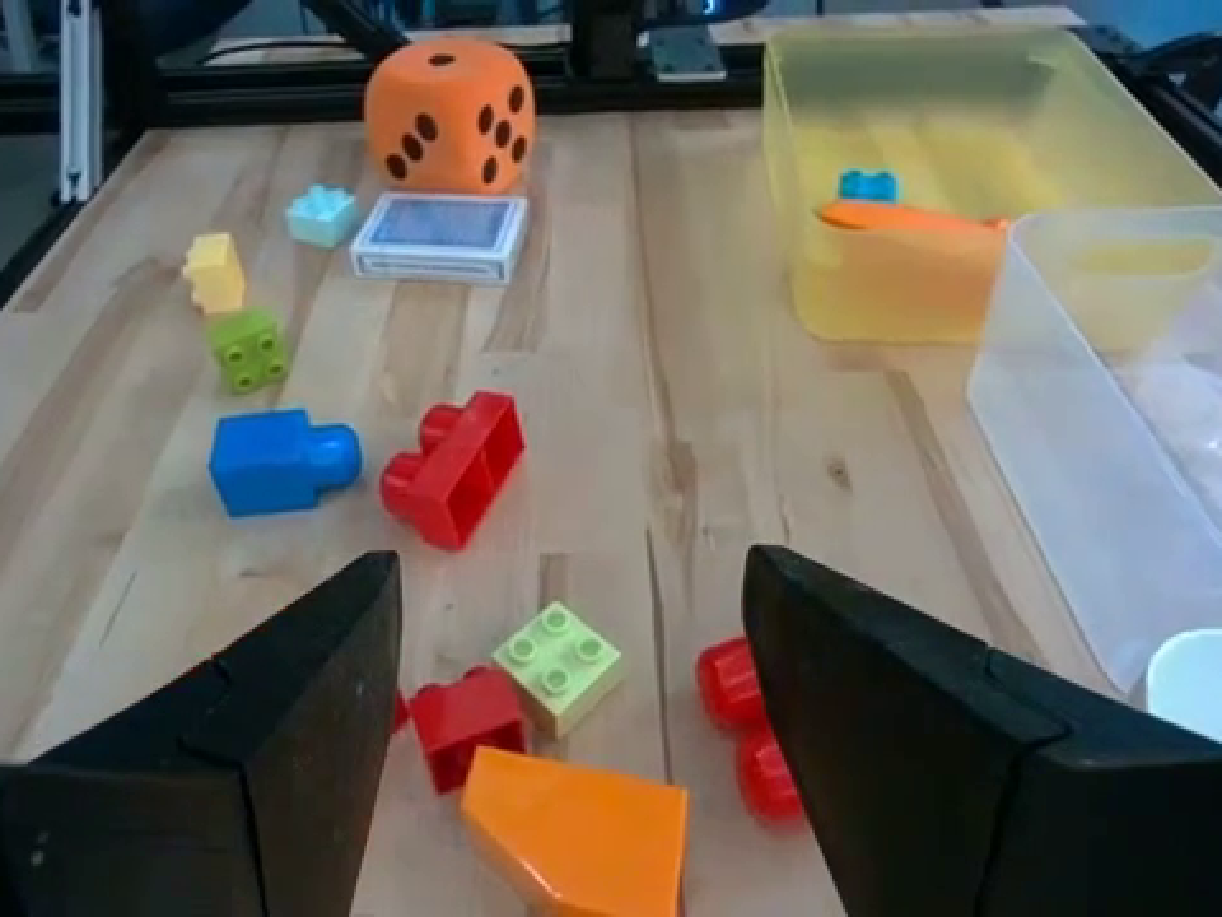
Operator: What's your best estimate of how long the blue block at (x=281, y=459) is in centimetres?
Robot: Best guess, 6.2 cm.
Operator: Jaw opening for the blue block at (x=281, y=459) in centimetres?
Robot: Probably around 4.3 cm.
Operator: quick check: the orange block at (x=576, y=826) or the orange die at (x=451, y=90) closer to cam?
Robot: The orange block is the nearer one.
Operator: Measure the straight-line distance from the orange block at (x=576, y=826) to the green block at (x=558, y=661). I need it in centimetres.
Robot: Just about 6.1 cm.
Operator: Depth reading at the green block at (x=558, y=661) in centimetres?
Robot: 27.9 cm, roughly.
